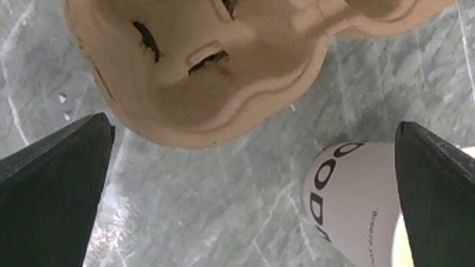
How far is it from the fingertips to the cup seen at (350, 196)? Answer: 144 mm.
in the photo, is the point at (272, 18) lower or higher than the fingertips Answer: Higher.
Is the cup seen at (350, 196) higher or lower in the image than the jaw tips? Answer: Lower.
